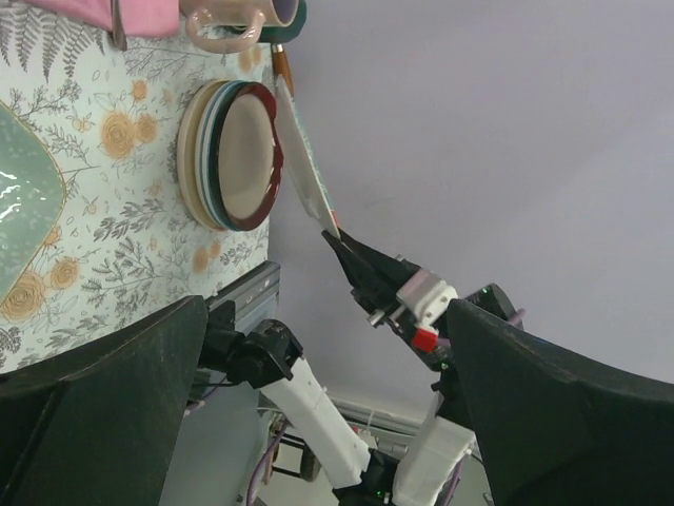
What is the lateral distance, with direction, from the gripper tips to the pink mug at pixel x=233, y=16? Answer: Left: 102 millimetres.
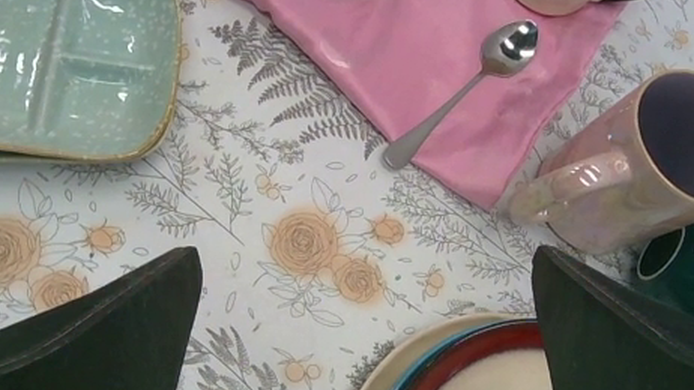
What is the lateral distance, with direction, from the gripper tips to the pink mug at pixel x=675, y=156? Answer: Right: 182 millimetres.
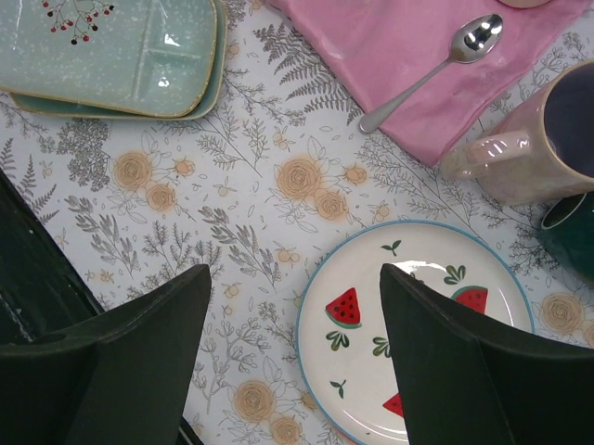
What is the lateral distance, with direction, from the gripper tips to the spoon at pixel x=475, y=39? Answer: Right: 170 millimetres.
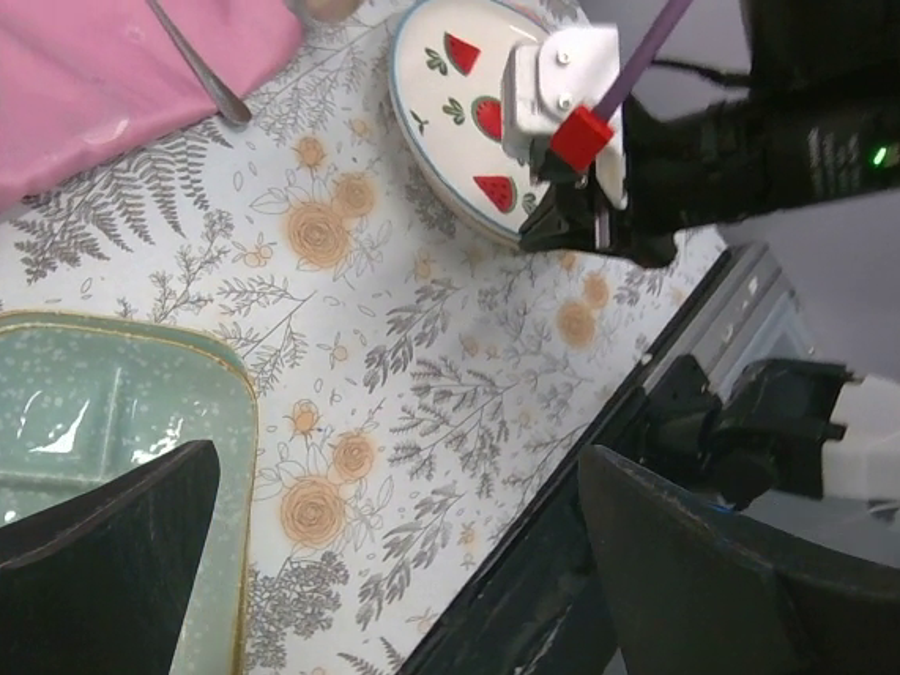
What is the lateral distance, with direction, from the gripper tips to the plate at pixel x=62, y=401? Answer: Left: 158 millimetres.
